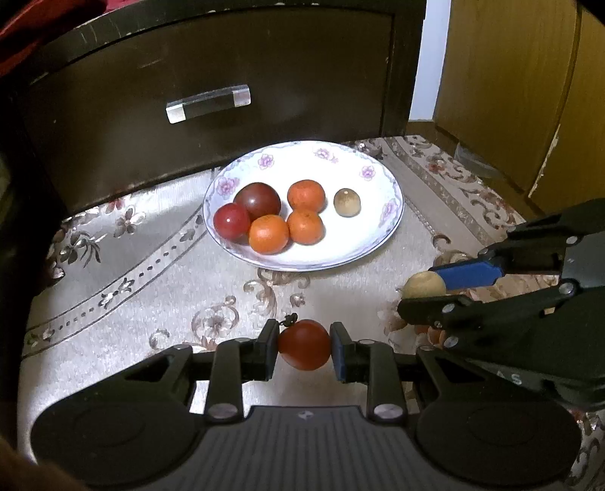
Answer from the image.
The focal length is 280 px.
- The small red tomato at x=231, y=219 — how wide is it in reality? Answer in a sentence.
- The small red tomato at x=231, y=219 has a width of 0.028 m.
- Which is closer to where the photo was taken from, the small red tomato at x=231, y=219 or the white floral plate at x=337, y=166? Answer in a sentence.
- From the camera's viewpoint, the closer of the small red tomato at x=231, y=219 and the white floral plate at x=337, y=166 is the small red tomato.
